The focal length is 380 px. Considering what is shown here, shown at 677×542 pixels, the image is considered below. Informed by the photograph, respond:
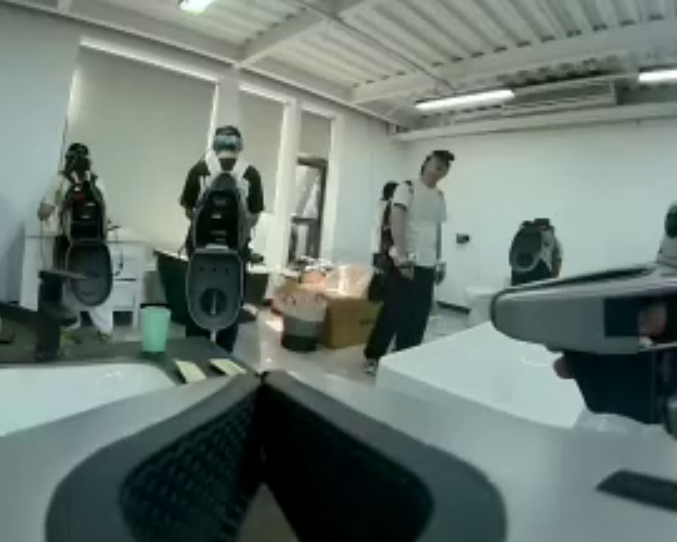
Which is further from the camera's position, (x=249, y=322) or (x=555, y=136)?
(x=555, y=136)

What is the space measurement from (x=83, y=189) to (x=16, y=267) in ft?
3.953

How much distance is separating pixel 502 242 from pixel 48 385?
517.5 centimetres

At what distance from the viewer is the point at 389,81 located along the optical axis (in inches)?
166.44

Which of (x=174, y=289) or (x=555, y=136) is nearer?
(x=174, y=289)

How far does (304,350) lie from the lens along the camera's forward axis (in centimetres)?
315.9

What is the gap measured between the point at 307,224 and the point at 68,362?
4.408 meters

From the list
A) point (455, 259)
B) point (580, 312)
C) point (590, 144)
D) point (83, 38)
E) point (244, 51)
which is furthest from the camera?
point (455, 259)

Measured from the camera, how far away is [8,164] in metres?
2.263

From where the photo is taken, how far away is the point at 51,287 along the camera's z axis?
2.011 ft

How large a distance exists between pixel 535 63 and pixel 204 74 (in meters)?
3.317

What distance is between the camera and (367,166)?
5309 mm

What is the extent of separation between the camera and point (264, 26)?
3.007 metres

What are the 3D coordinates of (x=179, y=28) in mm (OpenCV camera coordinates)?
(-1452, -2295, 2900)

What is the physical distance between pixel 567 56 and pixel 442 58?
1.247 meters

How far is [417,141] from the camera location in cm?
557.8

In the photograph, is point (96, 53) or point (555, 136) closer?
point (96, 53)

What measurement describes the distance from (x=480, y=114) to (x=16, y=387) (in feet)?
18.053

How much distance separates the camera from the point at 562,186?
14.426ft

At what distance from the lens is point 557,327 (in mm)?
186

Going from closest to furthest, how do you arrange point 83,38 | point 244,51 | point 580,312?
point 580,312 < point 83,38 < point 244,51

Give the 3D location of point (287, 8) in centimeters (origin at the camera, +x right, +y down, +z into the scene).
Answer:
(-35.3, -219.6, 269.6)

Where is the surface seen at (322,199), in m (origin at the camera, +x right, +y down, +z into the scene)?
(-0.204, -0.957, 5.074)
